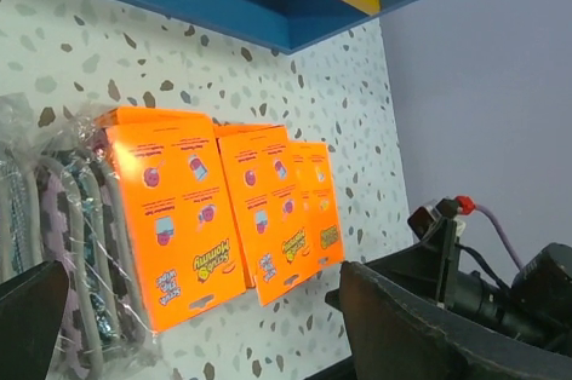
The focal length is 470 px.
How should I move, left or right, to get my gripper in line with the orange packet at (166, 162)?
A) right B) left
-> B
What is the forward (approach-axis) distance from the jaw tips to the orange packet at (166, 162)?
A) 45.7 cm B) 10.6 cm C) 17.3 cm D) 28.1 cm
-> C
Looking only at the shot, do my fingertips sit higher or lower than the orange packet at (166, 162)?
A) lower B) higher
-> A
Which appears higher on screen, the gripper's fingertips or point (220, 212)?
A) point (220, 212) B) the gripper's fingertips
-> A
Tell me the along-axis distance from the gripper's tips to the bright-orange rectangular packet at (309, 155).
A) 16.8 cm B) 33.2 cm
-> B
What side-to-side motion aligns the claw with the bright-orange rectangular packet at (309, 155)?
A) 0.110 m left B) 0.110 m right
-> B
